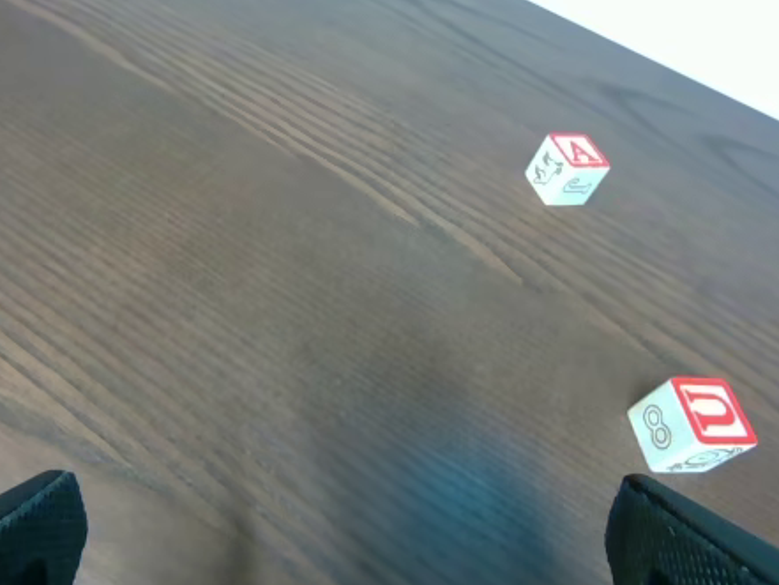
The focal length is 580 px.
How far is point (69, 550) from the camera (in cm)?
9.2
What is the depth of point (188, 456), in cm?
20.4
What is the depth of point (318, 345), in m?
0.245
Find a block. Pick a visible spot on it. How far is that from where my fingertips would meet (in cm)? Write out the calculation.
Where the fingertips would meet: pixel (336, 504), depth ≈ 9.5 cm
Block: pixel (693, 426), depth ≈ 22.9 cm
Ahead = object depth - fingertip depth = 22.9 - 9.5 = 13.4 cm
Right of the fingertips ≈ 14.2 cm
Down from the fingertips ≈ 1.7 cm
Total distance = √(ahead² + right² + down²) = √(13.4² + 14.2² + 1.7²) = 19.6 cm
